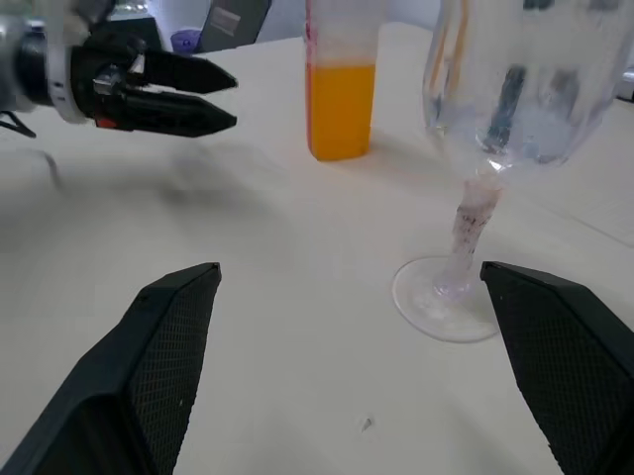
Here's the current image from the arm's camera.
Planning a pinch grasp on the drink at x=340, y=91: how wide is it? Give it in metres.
0.056 m.
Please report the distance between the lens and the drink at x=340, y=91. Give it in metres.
0.328 m.
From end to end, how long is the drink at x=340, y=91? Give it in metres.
0.081 m.
